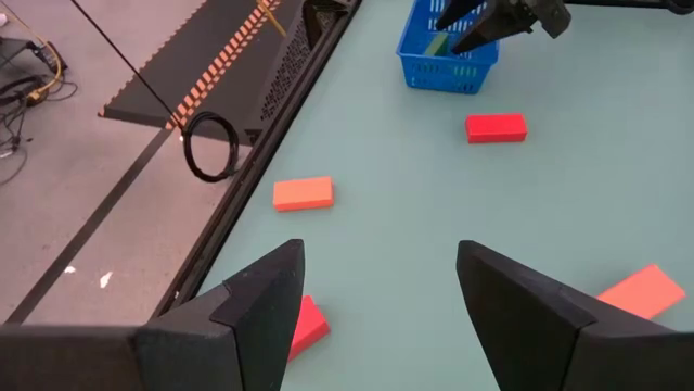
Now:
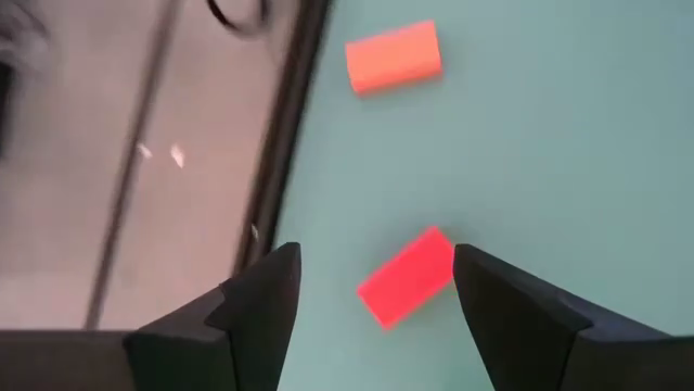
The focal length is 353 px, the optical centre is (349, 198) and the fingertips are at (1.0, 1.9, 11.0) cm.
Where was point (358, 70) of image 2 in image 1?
[280, 197]
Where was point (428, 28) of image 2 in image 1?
[327, 180]
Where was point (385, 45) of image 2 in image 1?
[299, 185]
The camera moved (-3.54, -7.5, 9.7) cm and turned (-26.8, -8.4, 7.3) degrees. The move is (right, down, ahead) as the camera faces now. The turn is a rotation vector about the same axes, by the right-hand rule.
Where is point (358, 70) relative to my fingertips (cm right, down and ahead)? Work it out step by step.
Match in image 1: (280, 197)
Lens distortion: small
Without the rotation = (280, 197) rotated by (26.8, 8.4, -7.3) degrees = (318, 27)
Shift in y = 27 - 70 = -43 px
Pixels from centre = 27 - 198 = -171 px
Depth = (focal length · move down - pixels from centre · move ahead) / shift = (353 · (-7.5) - (-171) · 9.7) / (-43) = (-2647.5 - (-1658.7)) / (-43) = -988.8 / (-43) = 23.0 cm
Right of the camera = (x - centre x) · depth / focal length = (358 - 349) · 23.0 / 353 = 0.6 cm
Down from the camera = (y - centre y) · depth / focal length = (70 - 198) · 23.0 / 353 = -8.3 cm
Offset = (right, down, depth) - fingertips = (0.6, -8.3, 23.0) - (1.0, 1.9, 11.0) = (-0.4, -10.2, 12.0) cm
Would the fingertips close on that exact spot? no
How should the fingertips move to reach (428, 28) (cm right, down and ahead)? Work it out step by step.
Match in image 1: (327, 180)
Lens distortion: small
Without the rotation = (327, 180) rotated by (26.8, 8.4, -7.3) degrees = (366, -3)
Shift in x = 366 - 428 = -62 px
Pixels from centre = 366 - 349 = 17 px
Depth = (focal length · move right - pixels from centre · move ahead) / shift = (353 · (-3.54) - 17 · 9.7) / (-62) = (-1249.62 - 164.9) / (-62) = -1414.52 / (-62) = 22.8 cm
Right of the camera = (x - centre x) · depth / focal length = (428 - 349) · 22.8 / 353 = 5.1 cm
Down from the camera = (y - centre y) · depth / focal length = (28 - 198) · 22.8 / 353 = -11.0 cm
Offset = (right, down, depth) - fingertips = (5.1, -11.0, 22.8) - (1.0, 1.9, 11.0) = (4.1, -12.9, 11.8) cm
Would the fingertips close on that exact spot? no
